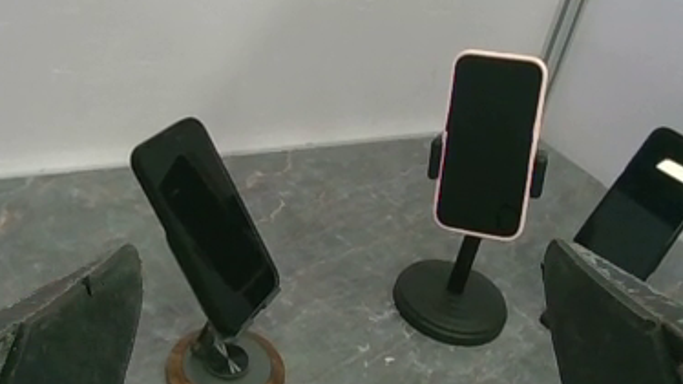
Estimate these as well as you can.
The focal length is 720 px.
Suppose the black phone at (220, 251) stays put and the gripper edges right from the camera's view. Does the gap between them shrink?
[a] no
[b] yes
a
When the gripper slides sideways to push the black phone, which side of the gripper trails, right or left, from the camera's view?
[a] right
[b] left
a
